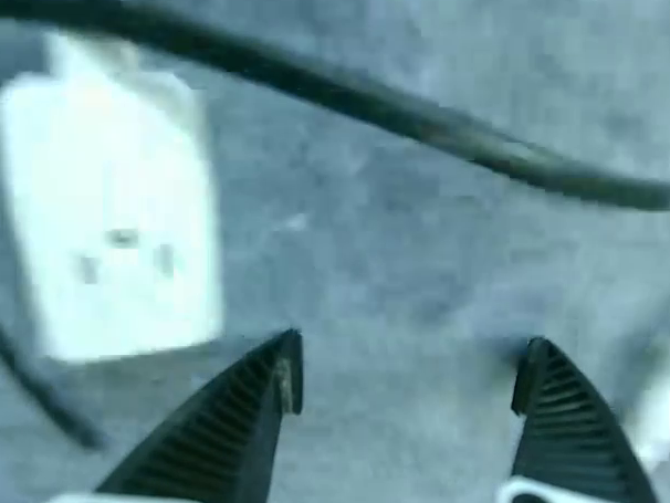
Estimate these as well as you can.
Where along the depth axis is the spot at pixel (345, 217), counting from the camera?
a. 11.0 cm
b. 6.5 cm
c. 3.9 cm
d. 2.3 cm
a
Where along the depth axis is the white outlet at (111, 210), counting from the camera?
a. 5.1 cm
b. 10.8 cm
b
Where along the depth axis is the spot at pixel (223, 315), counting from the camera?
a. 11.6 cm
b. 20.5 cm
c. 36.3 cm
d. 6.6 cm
a
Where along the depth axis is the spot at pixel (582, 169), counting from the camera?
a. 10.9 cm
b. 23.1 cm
a
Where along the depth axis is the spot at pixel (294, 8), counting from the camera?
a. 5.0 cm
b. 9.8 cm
b
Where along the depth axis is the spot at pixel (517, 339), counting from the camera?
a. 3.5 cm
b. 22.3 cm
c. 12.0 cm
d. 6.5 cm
c
